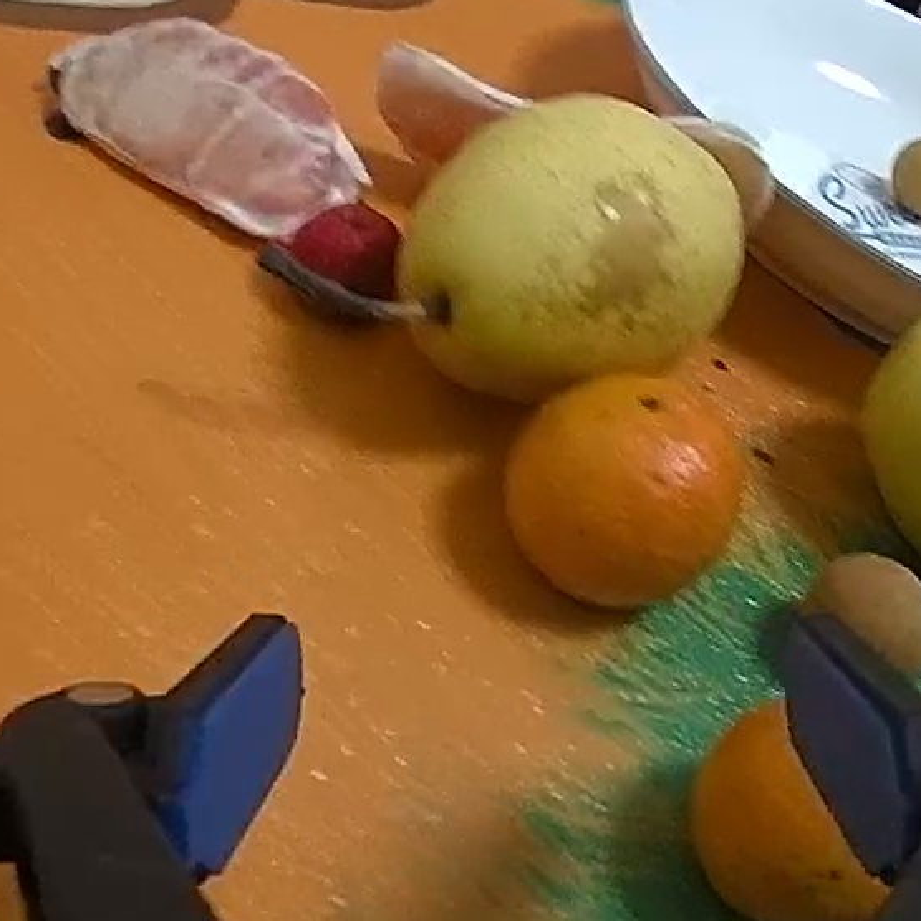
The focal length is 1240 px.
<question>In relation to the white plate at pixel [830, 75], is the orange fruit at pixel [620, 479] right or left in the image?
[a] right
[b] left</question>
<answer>[b] left</answer>
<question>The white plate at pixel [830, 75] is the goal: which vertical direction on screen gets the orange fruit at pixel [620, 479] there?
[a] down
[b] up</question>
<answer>[b] up</answer>
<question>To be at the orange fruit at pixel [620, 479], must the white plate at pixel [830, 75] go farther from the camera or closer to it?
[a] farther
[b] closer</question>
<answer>[b] closer</answer>
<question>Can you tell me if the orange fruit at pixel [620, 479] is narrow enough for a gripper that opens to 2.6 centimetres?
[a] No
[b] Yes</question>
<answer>[a] No</answer>
